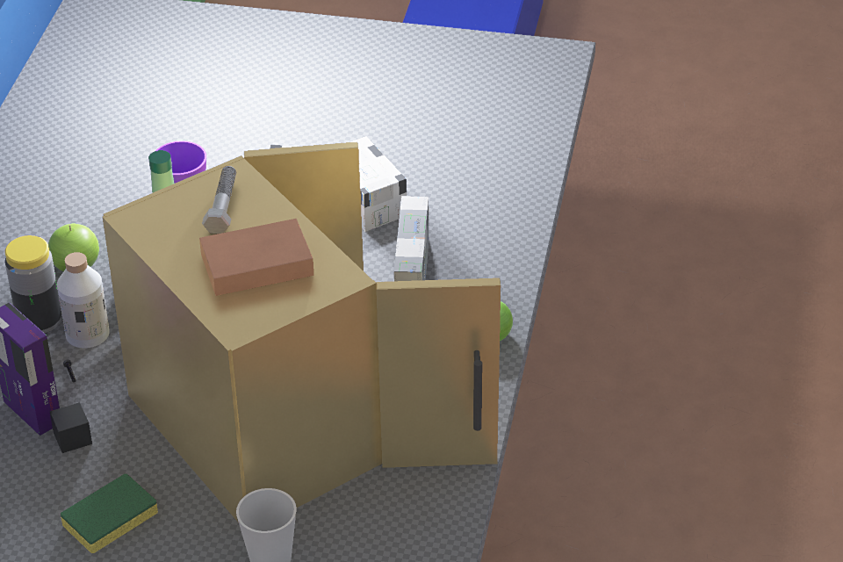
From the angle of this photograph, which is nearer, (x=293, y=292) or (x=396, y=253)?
(x=293, y=292)

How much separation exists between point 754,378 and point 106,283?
1.352 m

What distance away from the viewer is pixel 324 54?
3448 mm

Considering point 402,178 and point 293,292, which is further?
point 402,178

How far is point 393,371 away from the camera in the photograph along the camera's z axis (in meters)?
2.605

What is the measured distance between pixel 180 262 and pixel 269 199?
0.162m

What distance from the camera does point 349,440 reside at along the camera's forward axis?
266.1 cm

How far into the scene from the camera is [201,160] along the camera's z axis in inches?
122.10

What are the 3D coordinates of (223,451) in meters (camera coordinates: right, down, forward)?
(-0.251, 0.217, 2.591)

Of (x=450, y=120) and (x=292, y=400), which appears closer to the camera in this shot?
(x=292, y=400)

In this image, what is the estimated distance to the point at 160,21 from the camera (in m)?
3.527

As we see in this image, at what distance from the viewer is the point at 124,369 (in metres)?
2.874

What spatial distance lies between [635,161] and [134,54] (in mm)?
1266

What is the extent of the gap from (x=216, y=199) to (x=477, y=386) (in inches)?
16.13

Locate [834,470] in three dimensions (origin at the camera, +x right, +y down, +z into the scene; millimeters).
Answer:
(733, 336, 3620)

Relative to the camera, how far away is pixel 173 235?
8.502ft

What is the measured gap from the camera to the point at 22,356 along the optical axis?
8.811 feet
